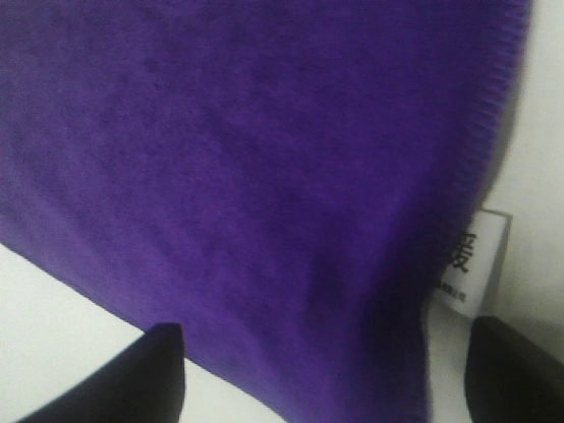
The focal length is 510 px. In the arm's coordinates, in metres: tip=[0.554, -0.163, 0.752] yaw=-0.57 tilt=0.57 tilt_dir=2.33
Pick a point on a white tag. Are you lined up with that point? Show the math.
White tag: at (470, 259)
Going straight down, the gripper lands at: (346, 342)
Offset right in the picture ≈ 0.028 m
Offset up in the picture ≈ 0.026 m
Picture right, in the arm's axes = (cos(yaw), sin(yaw)) = (cos(-0.57), sin(-0.57)) = (0.842, -0.540)
Picture up, in the arm's axes = (-sin(yaw), cos(yaw)) = (0.540, 0.842)
Move = offset right · picture right + offset up · picture up = 0.028 · (0.842, -0.540) + 0.026 · (0.540, 0.842) = (0.038, 0.007) m
Target = tip + move = (0.554, -0.163) + (0.038, 0.007) = (0.592, -0.156) m
Distance to move = √(0.038² + 0.007²) = 0.039 m
Lined up (within 0.02 m)? 0.039 ≥ 0.02, so no
